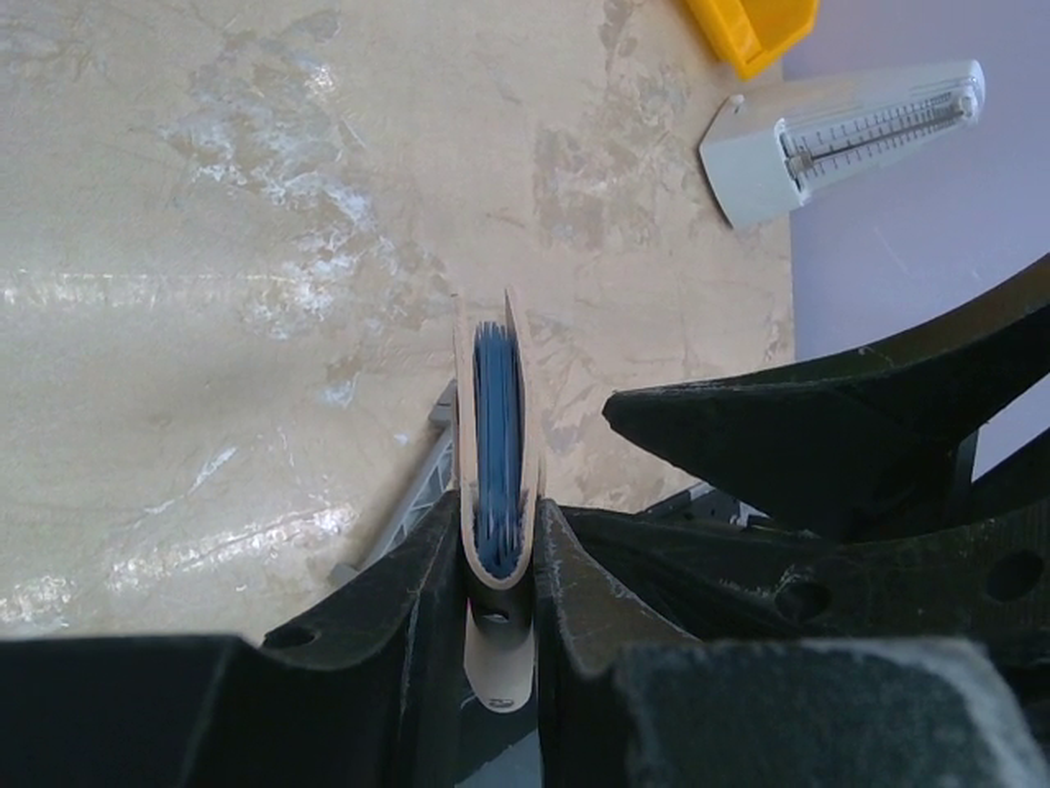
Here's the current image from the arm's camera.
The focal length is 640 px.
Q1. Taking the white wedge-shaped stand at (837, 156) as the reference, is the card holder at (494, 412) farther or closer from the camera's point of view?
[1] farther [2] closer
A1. 2

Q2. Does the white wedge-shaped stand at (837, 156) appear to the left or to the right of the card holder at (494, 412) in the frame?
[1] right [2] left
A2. 1

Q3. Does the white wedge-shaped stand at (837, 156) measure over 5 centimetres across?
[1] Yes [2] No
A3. 1

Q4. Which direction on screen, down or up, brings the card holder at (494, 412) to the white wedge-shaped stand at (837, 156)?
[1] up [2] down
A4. 1

